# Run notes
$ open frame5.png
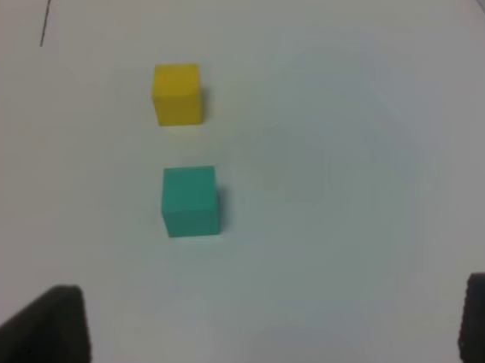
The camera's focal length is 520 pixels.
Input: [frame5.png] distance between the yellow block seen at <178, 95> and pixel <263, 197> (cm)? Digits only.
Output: 11.6
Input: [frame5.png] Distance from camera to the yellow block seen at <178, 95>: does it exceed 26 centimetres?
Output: Yes
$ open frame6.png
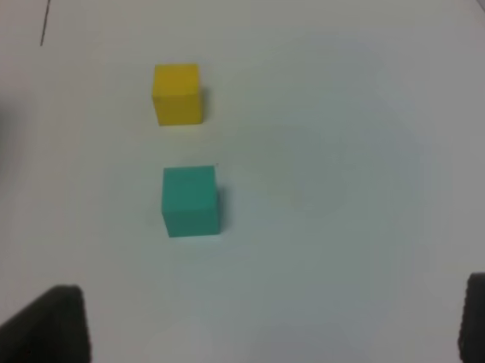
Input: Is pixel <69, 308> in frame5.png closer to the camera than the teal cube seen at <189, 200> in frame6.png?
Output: Yes
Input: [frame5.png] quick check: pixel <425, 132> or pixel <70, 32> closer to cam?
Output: pixel <425, 132>
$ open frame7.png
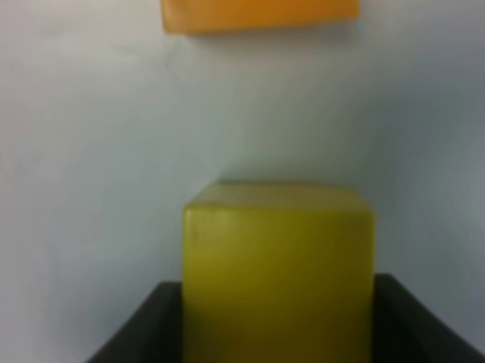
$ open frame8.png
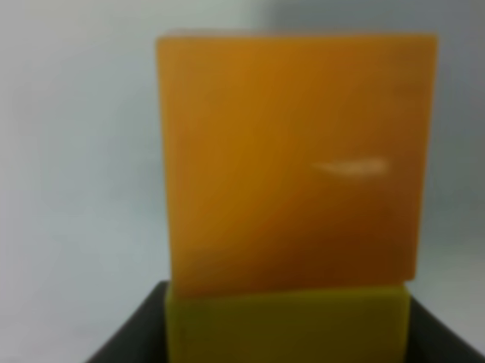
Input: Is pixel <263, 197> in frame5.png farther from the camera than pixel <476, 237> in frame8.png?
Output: Yes
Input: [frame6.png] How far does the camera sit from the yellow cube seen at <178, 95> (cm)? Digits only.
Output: 44.9
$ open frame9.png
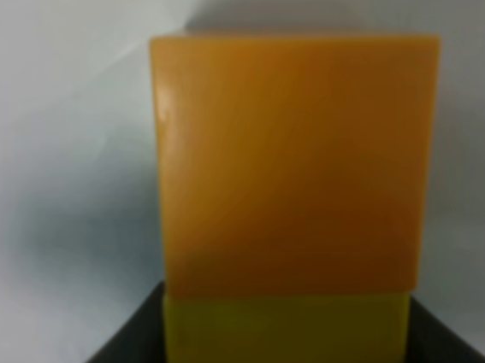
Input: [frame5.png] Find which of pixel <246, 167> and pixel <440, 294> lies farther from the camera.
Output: pixel <246, 167>
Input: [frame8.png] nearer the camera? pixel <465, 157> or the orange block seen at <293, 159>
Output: orange block seen at <293, 159>
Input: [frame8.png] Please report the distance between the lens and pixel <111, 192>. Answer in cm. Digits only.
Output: 17.7
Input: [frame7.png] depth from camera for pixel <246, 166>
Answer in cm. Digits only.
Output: 15.5
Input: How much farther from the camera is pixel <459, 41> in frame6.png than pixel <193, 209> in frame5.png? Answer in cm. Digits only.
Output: 17.7
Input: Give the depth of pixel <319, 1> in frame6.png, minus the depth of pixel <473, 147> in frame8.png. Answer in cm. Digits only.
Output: 44.4
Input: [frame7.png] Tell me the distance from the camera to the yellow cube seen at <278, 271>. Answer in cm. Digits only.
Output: 11.9
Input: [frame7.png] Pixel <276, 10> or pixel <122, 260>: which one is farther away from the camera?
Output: pixel <122, 260>
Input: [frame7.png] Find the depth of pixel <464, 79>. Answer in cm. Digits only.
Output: 15.2
